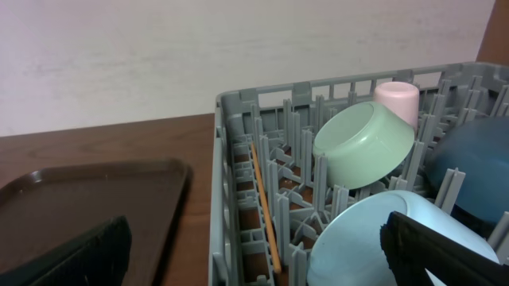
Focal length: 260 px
The TCP must translate sideways to align with the blue dish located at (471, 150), by 21.0 centimeters right.
The large dark brown serving tray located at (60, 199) sits 44.0 centimeters from the gripper's fingertips.
To reach the wooden stick, the hand has to go right.
Along where the gripper points, the separation between its tips and the wooden stick is 10.9 centimeters.
To line up with the pink cup, the gripper must shift right.
The approach depth from the fingertips to the pink cup is about 27.7 centimeters.
In the camera picture, the vertical way to aim at the wooden stick is down.
